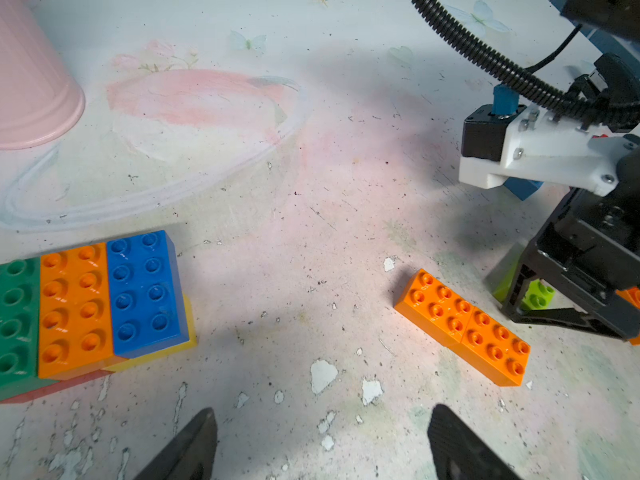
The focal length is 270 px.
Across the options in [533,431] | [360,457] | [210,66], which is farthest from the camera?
[210,66]

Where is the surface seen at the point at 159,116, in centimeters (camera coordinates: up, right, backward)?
(10.5, -14.7, -25.7)

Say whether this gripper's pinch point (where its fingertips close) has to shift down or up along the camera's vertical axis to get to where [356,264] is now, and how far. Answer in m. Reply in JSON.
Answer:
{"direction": "up", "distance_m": 0.036}

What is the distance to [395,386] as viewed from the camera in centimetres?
18.3

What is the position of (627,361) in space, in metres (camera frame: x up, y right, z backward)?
(-0.097, 0.263, -0.220)

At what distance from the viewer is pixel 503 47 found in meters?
0.411

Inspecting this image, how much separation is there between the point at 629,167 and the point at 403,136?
186mm

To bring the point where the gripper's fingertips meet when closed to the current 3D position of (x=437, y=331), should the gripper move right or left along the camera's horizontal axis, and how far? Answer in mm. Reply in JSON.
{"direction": "right", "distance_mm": 84}

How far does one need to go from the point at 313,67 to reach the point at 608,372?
394 mm

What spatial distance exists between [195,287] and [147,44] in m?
0.262

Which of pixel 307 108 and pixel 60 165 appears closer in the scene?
pixel 60 165

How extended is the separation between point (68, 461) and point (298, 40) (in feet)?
1.336

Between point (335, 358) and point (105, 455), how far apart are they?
5.62 inches

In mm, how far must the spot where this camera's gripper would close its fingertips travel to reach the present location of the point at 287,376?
93

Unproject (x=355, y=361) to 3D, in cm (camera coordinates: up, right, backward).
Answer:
(-8.2, 2.5, -18.7)

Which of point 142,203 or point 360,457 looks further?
point 142,203

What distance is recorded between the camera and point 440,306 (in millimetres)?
189

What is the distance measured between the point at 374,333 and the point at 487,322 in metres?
0.081

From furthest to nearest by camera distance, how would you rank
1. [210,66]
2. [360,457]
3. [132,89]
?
1. [210,66]
2. [132,89]
3. [360,457]

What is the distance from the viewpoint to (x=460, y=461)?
2.68 inches

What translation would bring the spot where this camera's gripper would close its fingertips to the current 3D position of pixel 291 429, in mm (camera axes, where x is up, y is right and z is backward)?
(-56, -19, -72)

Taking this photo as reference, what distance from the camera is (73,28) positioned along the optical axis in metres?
0.292

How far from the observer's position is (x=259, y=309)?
19.3cm

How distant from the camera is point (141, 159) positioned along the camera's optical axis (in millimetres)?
234

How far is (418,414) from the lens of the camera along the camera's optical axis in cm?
17.8

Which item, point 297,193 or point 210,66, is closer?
point 297,193

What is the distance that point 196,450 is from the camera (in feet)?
0.238
